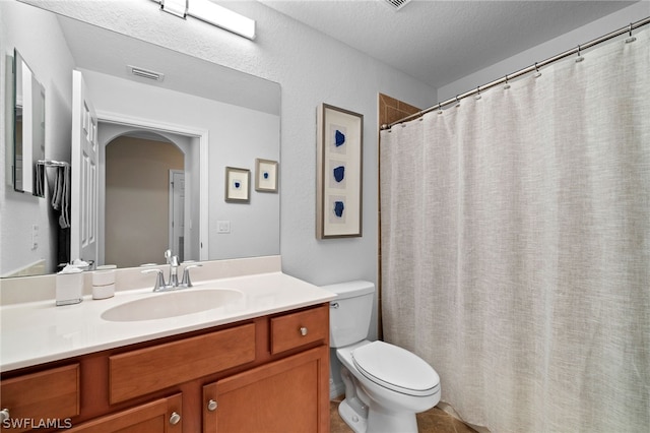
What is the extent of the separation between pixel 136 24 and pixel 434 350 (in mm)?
2331

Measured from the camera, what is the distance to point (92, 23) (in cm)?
114

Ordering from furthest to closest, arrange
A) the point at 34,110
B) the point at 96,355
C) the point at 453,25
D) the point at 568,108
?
the point at 453,25 → the point at 568,108 → the point at 34,110 → the point at 96,355

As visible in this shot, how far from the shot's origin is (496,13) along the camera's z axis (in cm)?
161

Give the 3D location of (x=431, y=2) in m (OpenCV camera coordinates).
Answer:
(0.59, -1.19, 1.52)

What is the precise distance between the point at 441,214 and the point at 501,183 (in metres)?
0.38

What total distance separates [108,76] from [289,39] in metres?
0.98

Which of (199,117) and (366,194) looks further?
(366,194)

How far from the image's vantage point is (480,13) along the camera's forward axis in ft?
5.28

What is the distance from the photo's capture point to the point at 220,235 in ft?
4.68

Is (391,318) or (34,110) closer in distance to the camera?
(34,110)

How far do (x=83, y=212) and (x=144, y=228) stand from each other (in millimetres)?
220

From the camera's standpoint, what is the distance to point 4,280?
958 millimetres

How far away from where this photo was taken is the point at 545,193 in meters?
1.27

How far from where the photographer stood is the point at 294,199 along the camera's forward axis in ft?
5.45

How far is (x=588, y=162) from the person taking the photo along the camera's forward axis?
115cm

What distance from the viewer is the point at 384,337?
2.06 metres

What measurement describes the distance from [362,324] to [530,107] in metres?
1.51

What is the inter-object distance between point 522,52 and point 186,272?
8.59 feet

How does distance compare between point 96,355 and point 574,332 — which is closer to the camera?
point 96,355

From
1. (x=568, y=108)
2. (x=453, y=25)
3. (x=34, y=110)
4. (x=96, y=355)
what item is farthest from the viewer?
(x=453, y=25)

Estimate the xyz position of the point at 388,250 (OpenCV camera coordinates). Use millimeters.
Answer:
(473, 254, 2035)

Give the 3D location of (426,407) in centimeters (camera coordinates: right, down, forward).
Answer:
(46, 86, 124)
